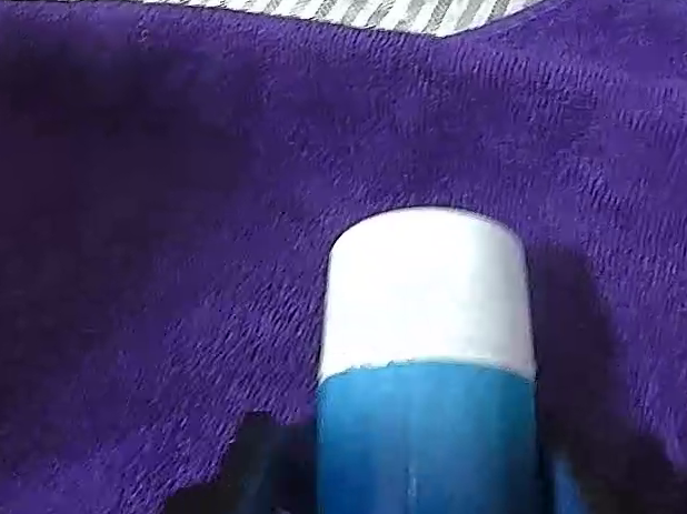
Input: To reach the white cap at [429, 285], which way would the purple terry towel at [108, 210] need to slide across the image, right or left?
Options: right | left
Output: right
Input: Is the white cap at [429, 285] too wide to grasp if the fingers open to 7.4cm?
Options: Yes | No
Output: No
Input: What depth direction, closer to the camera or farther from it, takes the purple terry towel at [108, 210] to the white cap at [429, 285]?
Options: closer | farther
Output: closer
